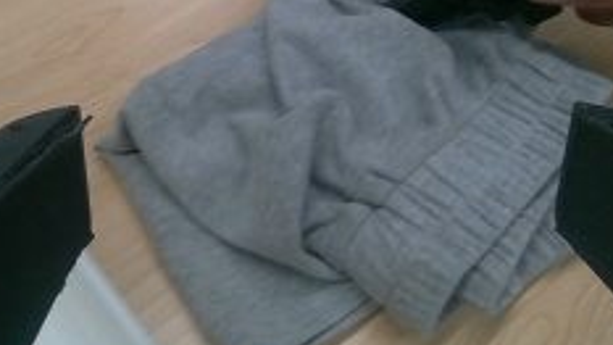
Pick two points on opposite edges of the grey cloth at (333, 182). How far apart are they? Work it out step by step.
Physical size ~ 20.1 cm
Edges: (178, 286), (539, 45)
Size in the image = sqrt((539 - 178)**2 + (286 - 45)**2) = 434 px
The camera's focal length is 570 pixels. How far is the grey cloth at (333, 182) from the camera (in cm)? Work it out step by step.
Depth = focal length * physical size / size in the image = 570 * 20.1 / 434 = 26.4 cm
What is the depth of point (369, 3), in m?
0.307
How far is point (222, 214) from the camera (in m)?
0.252
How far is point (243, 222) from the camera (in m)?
0.245
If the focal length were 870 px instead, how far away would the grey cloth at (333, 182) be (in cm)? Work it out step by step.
Depth = focal length * physical size / size in the image = 870 * 20.1 / 434 = 40.3 cm
